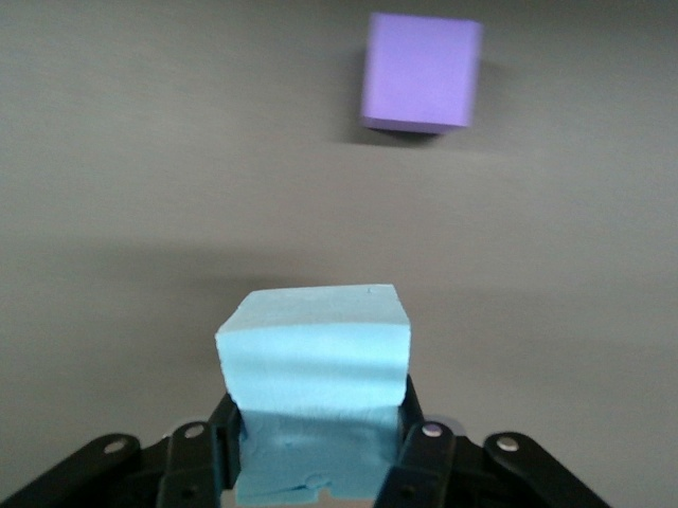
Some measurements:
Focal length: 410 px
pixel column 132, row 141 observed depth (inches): 12
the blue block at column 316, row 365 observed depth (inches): 5
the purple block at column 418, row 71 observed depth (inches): 10
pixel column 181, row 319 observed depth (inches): 13
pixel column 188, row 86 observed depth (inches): 12
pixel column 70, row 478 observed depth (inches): 4
